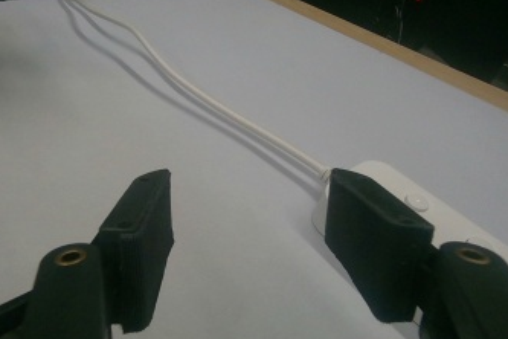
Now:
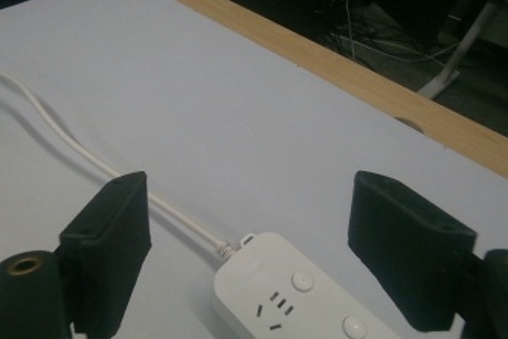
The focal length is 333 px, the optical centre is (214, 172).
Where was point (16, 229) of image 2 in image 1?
[121, 141]
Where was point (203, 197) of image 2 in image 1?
[297, 140]
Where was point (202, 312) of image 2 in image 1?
[303, 229]
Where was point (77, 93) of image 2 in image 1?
[173, 51]
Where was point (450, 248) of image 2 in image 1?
on the gripper
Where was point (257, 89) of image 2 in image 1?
[341, 67]
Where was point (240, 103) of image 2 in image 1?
[326, 75]
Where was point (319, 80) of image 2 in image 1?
[402, 67]
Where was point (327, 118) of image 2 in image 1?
[413, 96]
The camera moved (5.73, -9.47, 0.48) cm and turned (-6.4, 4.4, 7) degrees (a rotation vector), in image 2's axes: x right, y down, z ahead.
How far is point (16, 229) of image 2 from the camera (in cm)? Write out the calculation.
Match in image 1: (121, 141)
Lens distortion: small
Without the rotation = (121, 141) rotated by (6.4, -4.4, -7) degrees = (86, 115)
Parallax in y = 115 - 229 = -114 px
Pixels from centre = 115 - 172 = -57 px
Depth = (focal length × move down - pixels from centre × move ahead) / parallax = (333 × (-9.47) - (-57) × 0.48) / (-114) = (-3153.51 - (-27.36)) / (-114) = -3126.15 / (-114) = 27.4 cm
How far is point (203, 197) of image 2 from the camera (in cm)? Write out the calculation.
Match in image 1: (297, 140)
Lens distortion: small
Without the rotation = (297, 140) rotated by (6.4, -4.4, -7) degrees = (265, 94)
Parallax in y = 94 - 197 = -103 px
Pixels from centre = 94 - 172 = -78 px
Depth = (focal length × move down - pixels from centre × move ahead) / parallax = (333 × (-9.47) - (-78) × 0.48) / (-103) = (-3153.51 - (-37.44)) / (-103) = -3116.07 / (-103) = 30.3 cm
